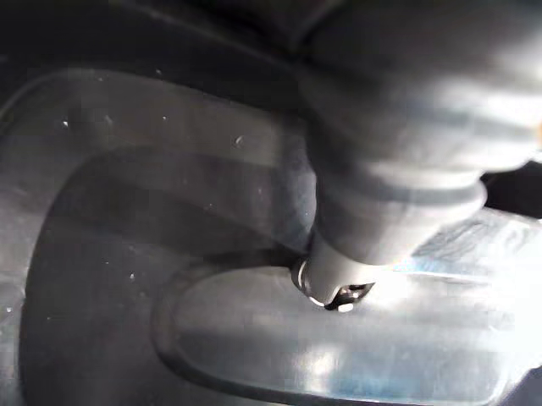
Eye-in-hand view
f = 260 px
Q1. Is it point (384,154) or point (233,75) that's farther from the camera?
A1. For point (384,154) versus point (233,75), the deeper object is point (233,75).

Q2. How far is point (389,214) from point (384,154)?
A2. The straight-line distance between point (389,214) and point (384,154) is 1.4 centimetres.

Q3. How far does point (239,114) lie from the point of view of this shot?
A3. The image puts point (239,114) at a depth of 9.7 centimetres.

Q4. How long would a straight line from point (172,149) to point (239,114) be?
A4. The distance from point (172,149) to point (239,114) is 3.0 centimetres.

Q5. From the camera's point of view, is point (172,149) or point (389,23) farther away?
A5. Comparing point (389,23) with point (172,149), the object at greater depth is point (172,149).

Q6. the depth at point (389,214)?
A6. The camera sees point (389,214) at a depth of 6.0 centimetres.

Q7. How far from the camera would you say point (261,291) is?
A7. From the viewpoint of this photo, point (261,291) is 11.6 centimetres away.

